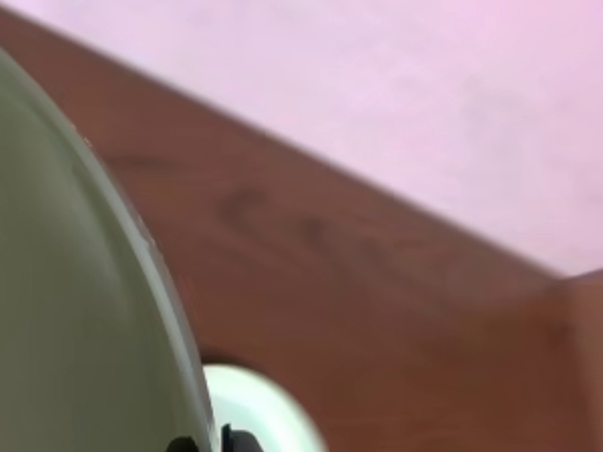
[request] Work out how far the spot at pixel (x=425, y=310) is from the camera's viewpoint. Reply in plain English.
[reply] The spot at pixel (x=425, y=310) lies at roughly 0.667 meters from the camera.
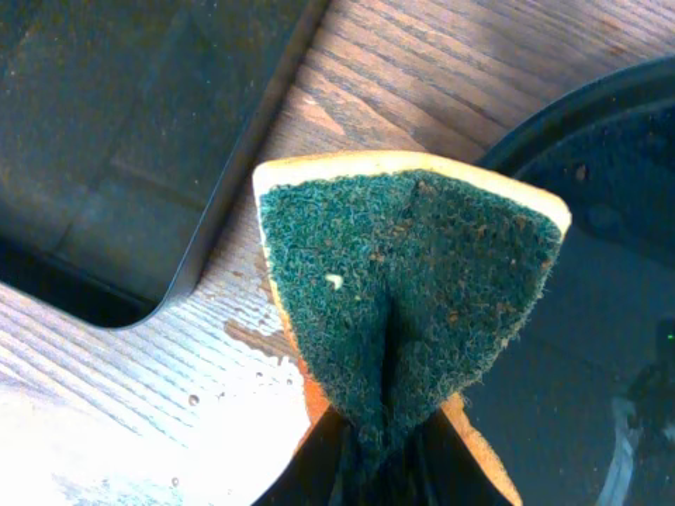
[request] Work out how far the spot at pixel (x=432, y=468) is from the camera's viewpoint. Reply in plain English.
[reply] The spot at pixel (x=432, y=468) lies at roughly 0.063 meters from the camera.
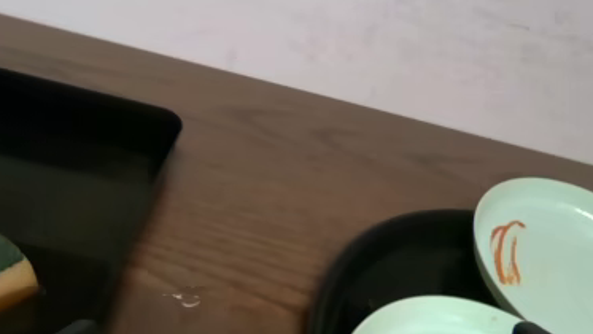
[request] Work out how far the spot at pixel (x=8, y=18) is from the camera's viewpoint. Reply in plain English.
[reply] The spot at pixel (x=8, y=18) lies at roughly 0.578 meters from the camera.
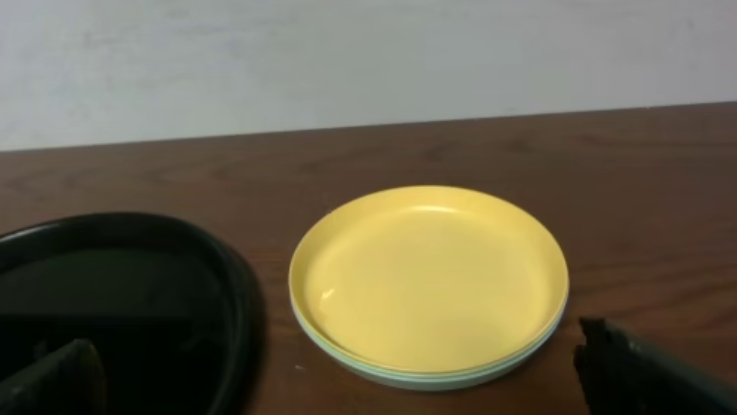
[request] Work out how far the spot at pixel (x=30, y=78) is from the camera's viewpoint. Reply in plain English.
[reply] The spot at pixel (x=30, y=78) lies at roughly 0.598 meters from the camera.
